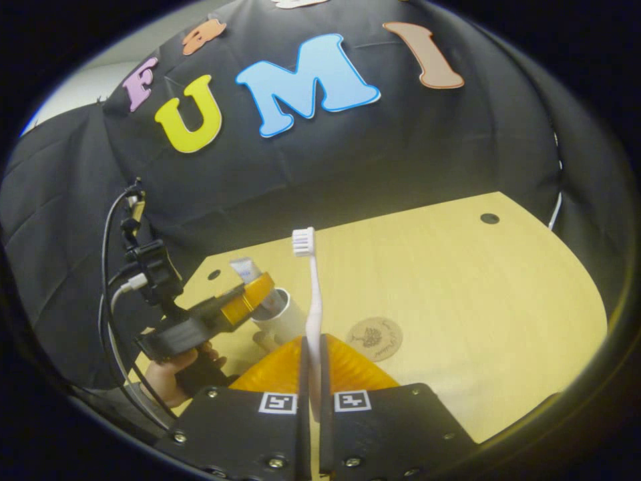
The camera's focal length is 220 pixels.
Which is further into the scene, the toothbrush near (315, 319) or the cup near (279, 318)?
cup
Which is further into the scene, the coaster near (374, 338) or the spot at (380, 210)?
spot at (380, 210)
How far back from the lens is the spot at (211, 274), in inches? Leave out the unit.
26.0
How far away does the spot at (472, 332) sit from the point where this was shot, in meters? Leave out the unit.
0.229
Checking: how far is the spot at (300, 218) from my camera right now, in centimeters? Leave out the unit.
68.2
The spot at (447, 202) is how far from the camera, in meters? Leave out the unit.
0.549
